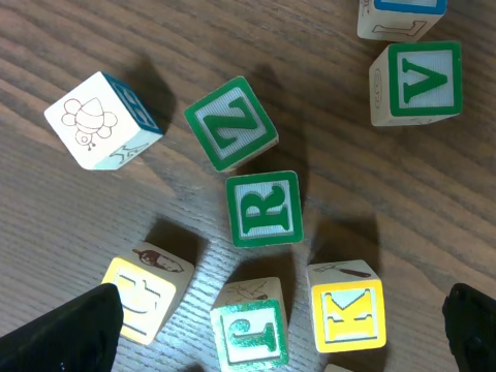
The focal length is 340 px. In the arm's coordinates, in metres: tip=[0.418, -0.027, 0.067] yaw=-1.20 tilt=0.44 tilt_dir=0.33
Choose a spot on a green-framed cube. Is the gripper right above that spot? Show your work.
Green-framed cube: pixel (262, 194)
Where the gripper would land: (275, 249)
Error right in the image ≈ -0.006 m
Error up in the image ≈ 0.029 m
Image right, in the arm's axes = (cos(yaw), sin(yaw)) = (cos(-1.20), sin(-1.20)) = (0.362, -0.932)
Image up, in the arm's axes = (-sin(yaw), cos(yaw)) = (0.932, 0.362)
Move = error right × image right + error up × image up = -0.006 × (0.362, -0.932) + 0.029 × (0.932, 0.362) = (0.025, 0.016) m
Target = tip + move = (0.418, -0.027) + (0.025, 0.016) = (0.443, -0.011) m
Distance to move = √(0.025² + 0.016²) = 0.030 m
Lined up (within 0.02 m)? 0.030 ≥ 0.02, so no
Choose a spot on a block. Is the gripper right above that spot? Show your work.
Block: pixel (104, 125)
Where the gripper would land: (275, 249)
Error right in the image ≈ -0.070 m
Error up in the image ≈ 0.057 m
Image right, in the arm's axes = (cos(yaw), sin(yaw)) = (cos(-1.20), sin(-1.20)) = (0.362, -0.932)
Image up, in the arm's axes = (-sin(yaw), cos(yaw)) = (0.932, 0.362)
Move = error right × image right + error up × image up = -0.070 × (0.362, -0.932) + 0.057 × (0.932, 0.362) = (0.028, 0.086) m
Target = tip + move = (0.418, -0.027) + (0.028, 0.086) = (0.446, 0.059) m
Distance to move = √(0.028² + 0.086²) = 0.090 m
Lined up (within 0.02 m)? 0.090 ≥ 0.02, so no
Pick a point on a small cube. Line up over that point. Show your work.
Small cube: pixel (150, 274)
Where the gripper would land: (275, 249)
Error right in the image ≈ -0.052 m
Error up in the image ≈ -0.004 m
Image right, in the arm's axes = (cos(yaw), sin(yaw)) = (cos(-1.20), sin(-1.20)) = (0.362, -0.932)
Image up, in the arm's axes = (-sin(yaw), cos(yaw)) = (0.932, 0.362)
Move = error right × image right + error up × image up = -0.052 × (0.362, -0.932) + (-0.004) × (0.932, 0.362) = (-0.023, 0.047) m
Target = tip + move = (0.418, -0.027) + (-0.023, 0.047) = (0.395, 0.020) m
Distance to move = √((-0.023)² + 0.047²) = 0.052 m
Already lined up (within 0.02 m)? 0.052 ≥ 0.02, so no
